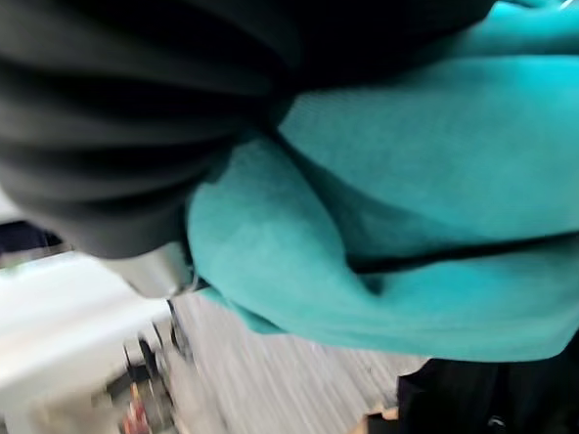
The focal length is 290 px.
Prompt: Please identify which of the spot at [142, 260] and the spot at [174, 63] is nearest the camera.
(a) the spot at [142, 260]
(b) the spot at [174, 63]
Response: b

Prompt: How far does the camera sit from the spot at [8, 36]?
(a) 22 mm
(b) 36 mm
Response: b

Prompt: For the spot at [567, 74] and the spot at [270, 325], which is farther from the camera?
(a) the spot at [270, 325]
(b) the spot at [567, 74]
Response: a

Prompt: How far does the camera sit from the spot at [339, 214]?
(a) 45 mm
(b) 30 mm
(c) 67 mm
(d) 99 mm
Response: c

Prompt: What's the depth to the spot at [466, 362]?
(a) 132 mm
(b) 271 mm
Response: a

